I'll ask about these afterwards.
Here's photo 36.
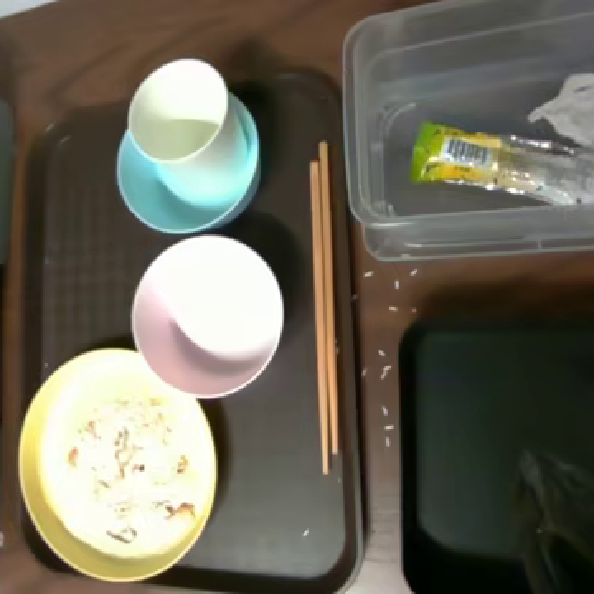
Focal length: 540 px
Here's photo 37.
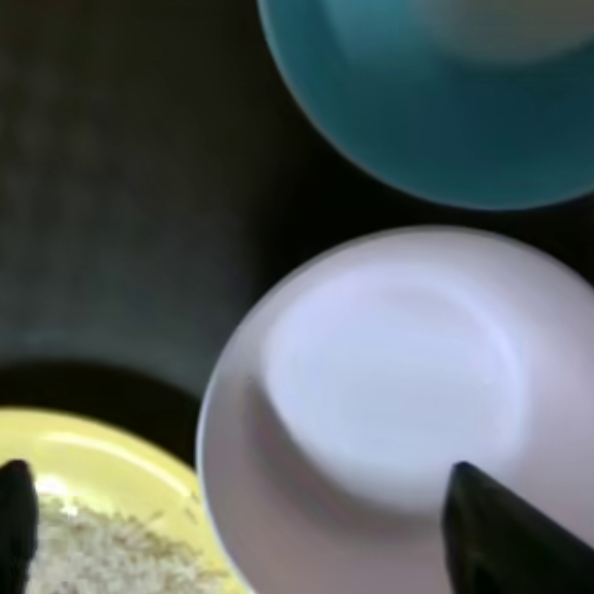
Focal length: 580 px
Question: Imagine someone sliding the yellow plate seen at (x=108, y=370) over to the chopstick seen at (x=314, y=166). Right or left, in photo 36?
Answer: right

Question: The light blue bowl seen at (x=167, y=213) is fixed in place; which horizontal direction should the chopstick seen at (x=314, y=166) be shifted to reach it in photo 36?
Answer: left

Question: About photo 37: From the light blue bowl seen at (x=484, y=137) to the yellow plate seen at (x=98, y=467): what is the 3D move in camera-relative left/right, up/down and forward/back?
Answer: 125 mm left, 108 mm down, 17 mm forward

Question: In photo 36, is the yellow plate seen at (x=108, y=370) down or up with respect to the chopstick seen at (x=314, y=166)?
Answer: down

